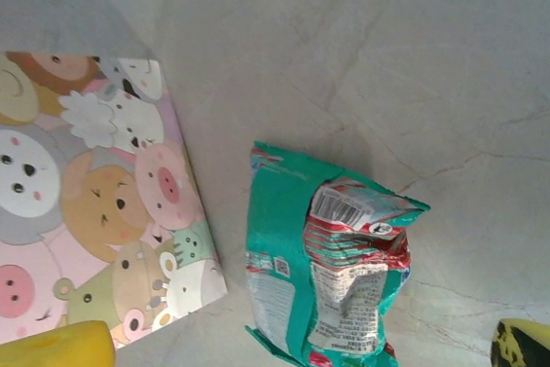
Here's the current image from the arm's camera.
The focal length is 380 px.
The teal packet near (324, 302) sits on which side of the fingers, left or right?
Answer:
Right!
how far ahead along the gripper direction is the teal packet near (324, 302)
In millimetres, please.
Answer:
Still 107 millimetres.
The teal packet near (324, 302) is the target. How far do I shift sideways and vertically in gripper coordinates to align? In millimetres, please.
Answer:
You'd move 15 millimetres right and 83 millimetres down.
